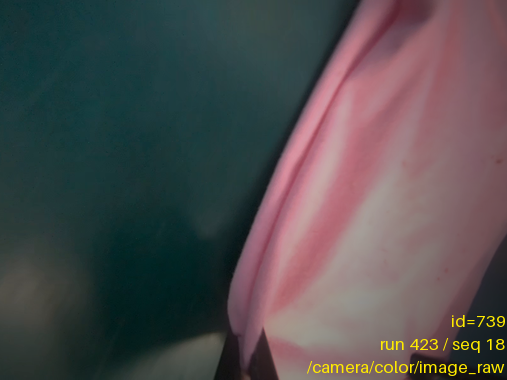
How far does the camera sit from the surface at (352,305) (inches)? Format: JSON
{"answer_in": 4.6}
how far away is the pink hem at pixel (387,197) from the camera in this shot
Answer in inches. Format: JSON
{"answer_in": 4.2}
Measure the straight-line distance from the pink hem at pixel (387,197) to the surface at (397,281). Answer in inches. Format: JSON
{"answer_in": 2.2}
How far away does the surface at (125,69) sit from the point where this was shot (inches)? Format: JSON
{"answer_in": 2.4}
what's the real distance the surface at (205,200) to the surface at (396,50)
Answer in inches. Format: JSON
{"answer_in": 3.8}
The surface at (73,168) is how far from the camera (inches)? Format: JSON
{"answer_in": 2.4}
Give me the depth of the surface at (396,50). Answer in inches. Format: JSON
{"answer_in": 3.6}
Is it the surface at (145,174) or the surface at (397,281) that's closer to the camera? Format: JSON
{"answer": "surface at (145,174)"}
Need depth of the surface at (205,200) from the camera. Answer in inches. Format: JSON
{"answer_in": 3.2}
